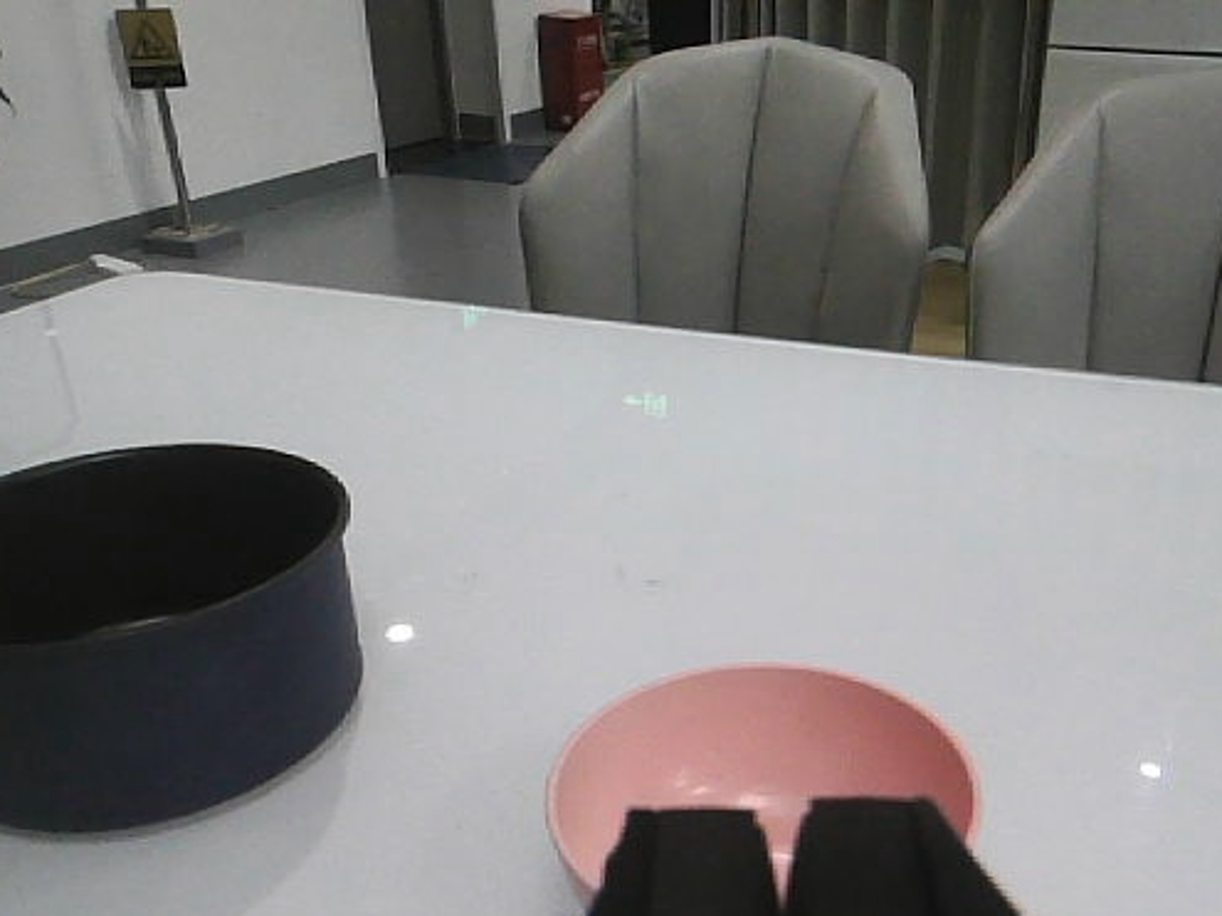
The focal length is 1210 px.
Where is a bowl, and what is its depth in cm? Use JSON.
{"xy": [751, 739], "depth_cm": 44.0}
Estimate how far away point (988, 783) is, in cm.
47.3
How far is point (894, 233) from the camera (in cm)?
126.3
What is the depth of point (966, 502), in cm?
70.0
